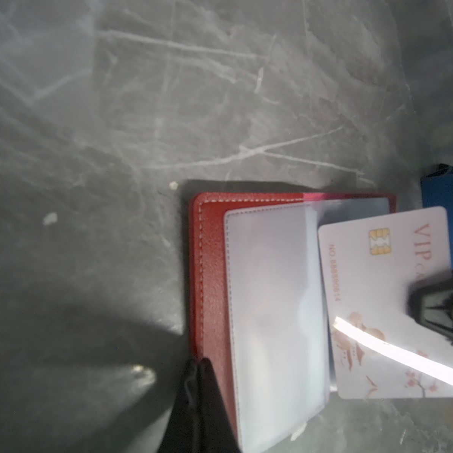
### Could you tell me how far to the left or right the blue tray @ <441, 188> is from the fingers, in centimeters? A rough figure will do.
Close to 18 cm right.

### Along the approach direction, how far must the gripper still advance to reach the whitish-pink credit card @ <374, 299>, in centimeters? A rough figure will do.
That'd be 3 cm.

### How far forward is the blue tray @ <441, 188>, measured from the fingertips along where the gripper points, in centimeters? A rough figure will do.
12 cm in the pointing direction.

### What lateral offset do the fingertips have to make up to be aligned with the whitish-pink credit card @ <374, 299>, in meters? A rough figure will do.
Maybe 0.08 m right.

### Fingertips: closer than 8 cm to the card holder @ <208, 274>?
Yep.

